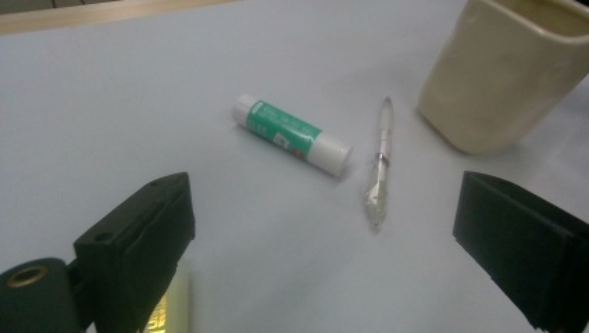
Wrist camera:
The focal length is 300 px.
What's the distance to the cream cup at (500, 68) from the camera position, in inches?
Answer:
8.0
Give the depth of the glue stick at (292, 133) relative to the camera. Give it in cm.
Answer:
22.1
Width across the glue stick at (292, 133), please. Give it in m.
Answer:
0.025
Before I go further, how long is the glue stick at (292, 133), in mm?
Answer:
97
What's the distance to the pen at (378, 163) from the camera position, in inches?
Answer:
9.1
